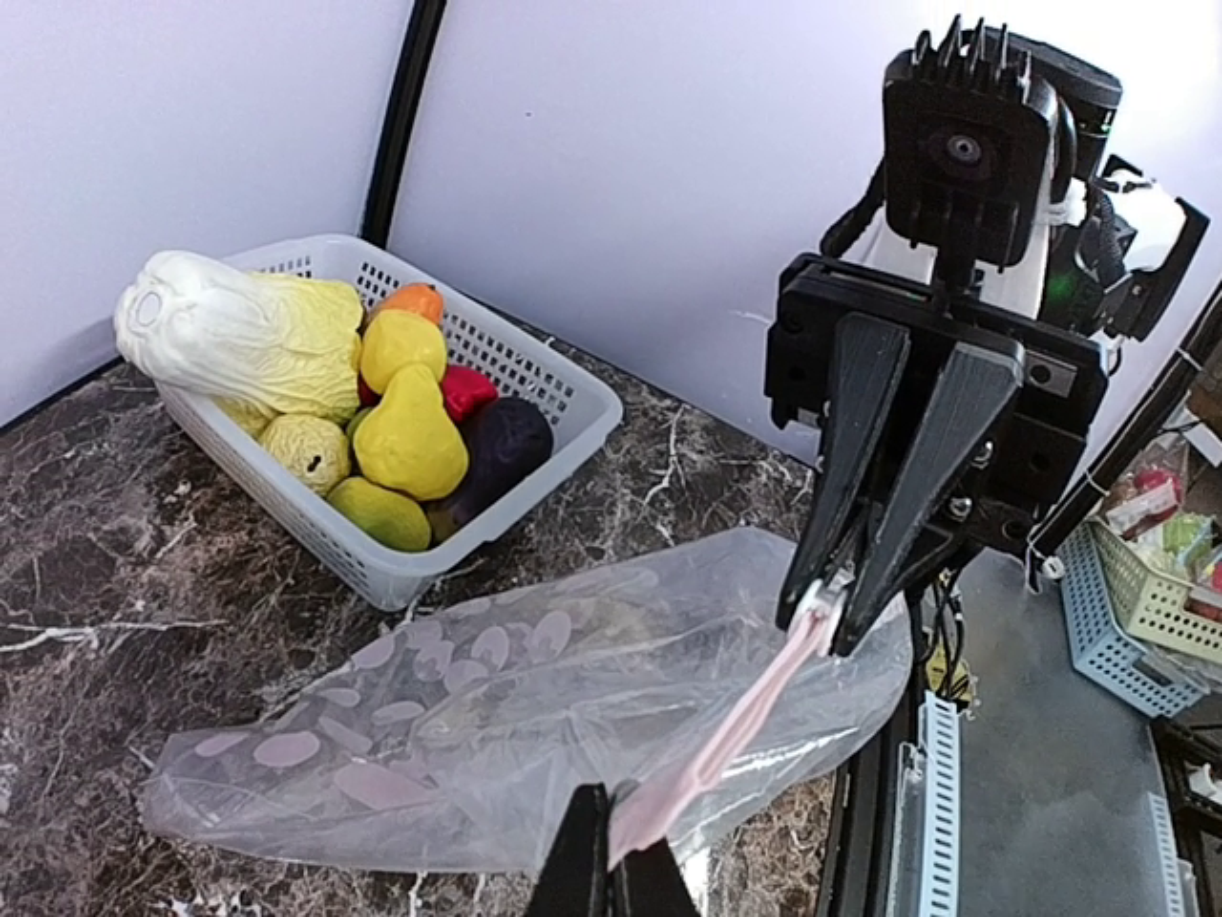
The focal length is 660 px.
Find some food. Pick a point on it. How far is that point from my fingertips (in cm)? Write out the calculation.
Where the fingertips would meet: at (610, 808), depth ~ 9.2 cm
Food: at (409, 447), depth ~ 39.2 cm
Forward = object depth - fingertip depth = 39.2 - 9.2 = 30.0 cm
Right of the fingertips ~ -11.6 cm
Down from the fingertips ~ -6.2 cm
Total distance = sqrt(forward**2 + right**2 + down**2) = sqrt(30.0**2 + (-11.6)**2 + (-6.2)**2) = 32.8 cm
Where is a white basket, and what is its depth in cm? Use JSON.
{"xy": [583, 409], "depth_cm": 52.0}
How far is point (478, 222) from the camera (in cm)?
81.3
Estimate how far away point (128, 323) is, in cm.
29.1
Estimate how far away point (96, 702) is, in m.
0.288
